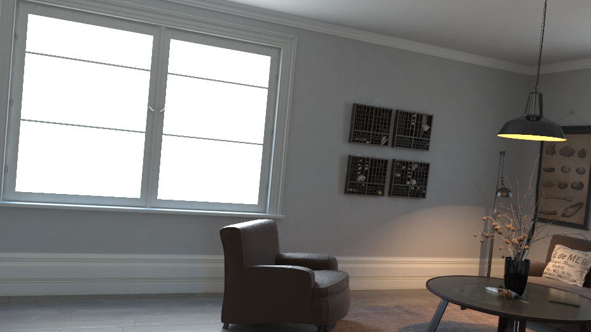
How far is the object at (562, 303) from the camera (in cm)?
407.1
